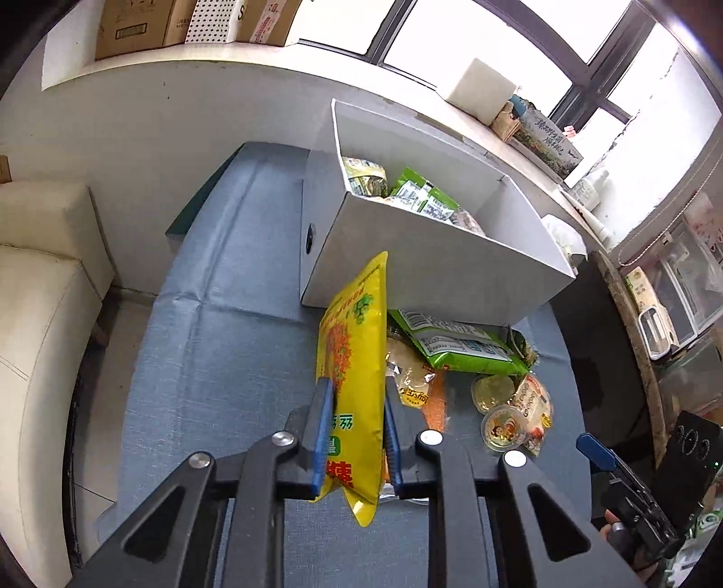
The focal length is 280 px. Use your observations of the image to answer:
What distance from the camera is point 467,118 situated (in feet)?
1.740

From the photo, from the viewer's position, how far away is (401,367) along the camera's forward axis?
0.680 feet

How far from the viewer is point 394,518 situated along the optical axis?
170 mm

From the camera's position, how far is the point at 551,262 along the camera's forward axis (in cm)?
28.1

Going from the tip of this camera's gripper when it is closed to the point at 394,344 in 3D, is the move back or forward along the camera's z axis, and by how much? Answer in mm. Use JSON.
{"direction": "forward", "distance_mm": 88}

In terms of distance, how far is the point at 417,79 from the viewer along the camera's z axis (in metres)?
0.648

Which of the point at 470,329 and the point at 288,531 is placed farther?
the point at 470,329

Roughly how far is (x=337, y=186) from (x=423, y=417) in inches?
5.57

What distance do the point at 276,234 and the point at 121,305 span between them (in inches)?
30.58

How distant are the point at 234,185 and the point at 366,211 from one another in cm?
22.0

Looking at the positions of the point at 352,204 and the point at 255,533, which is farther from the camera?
the point at 352,204

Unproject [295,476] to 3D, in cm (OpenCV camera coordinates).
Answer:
(-1.7, 4.5, 6.7)

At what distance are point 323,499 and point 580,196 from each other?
0.963m

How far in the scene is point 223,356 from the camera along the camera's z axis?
188 millimetres

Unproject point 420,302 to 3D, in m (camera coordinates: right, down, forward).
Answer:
(0.059, -0.010, 0.253)

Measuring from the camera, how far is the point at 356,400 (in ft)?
0.342

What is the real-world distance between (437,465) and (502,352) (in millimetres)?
228

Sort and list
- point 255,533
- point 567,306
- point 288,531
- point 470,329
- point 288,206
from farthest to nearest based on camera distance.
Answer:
point 567,306 → point 288,206 → point 470,329 → point 288,531 → point 255,533

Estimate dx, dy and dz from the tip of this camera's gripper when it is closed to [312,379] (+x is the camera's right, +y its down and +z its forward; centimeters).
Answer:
(-3.4, 1.6, 7.7)

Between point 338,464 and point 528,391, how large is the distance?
0.268m

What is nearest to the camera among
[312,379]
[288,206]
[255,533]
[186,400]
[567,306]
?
[255,533]

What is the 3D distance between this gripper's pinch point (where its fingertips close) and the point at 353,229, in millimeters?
95

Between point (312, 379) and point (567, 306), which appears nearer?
point (312, 379)

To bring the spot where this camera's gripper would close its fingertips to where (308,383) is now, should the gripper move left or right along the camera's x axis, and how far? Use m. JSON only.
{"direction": "left", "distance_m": 0.036}

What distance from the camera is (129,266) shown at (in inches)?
22.19

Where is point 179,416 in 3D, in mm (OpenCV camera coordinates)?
(-123, 71, 154)

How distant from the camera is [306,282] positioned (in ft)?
0.720
